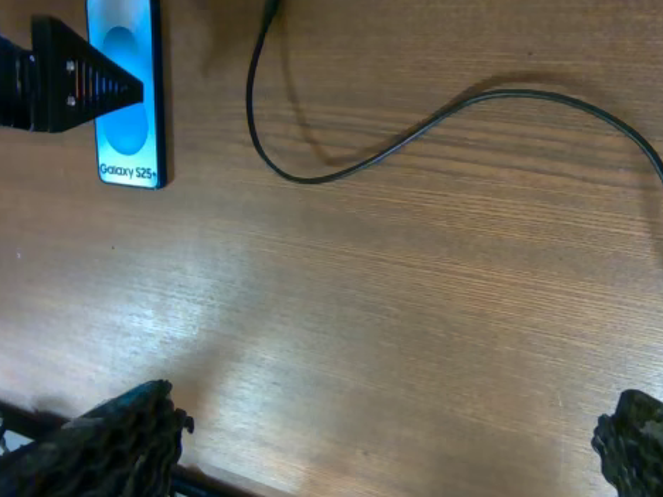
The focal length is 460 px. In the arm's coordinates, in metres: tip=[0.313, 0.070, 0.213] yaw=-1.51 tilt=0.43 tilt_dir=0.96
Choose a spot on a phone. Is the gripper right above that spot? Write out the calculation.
Phone: at (122, 10)
Where the gripper would land: (513, 241)
Gap right in the picture ≈ -0.319 m
Gap up in the picture ≈ 0.174 m
Picture right, in the arm's axes = (cos(yaw), sin(yaw)) = (cos(-1.51), sin(-1.51)) = (0.061, -0.998)
Picture up, in the arm's axes = (-sin(yaw), cos(yaw)) = (0.998, 0.061)
Move = gap right × picture right + gap up × picture up = -0.319 × (0.061, -0.998) + 0.174 × (0.998, 0.061) = (0.154, 0.329) m
Target = tip + move = (0.313, 0.070) + (0.154, 0.329) = (0.467, 0.399) m
Distance to move = √(0.154² + 0.329²) = 0.363 m
Lined up (within 0.02 m)? 0.363 ≥ 0.02, so no
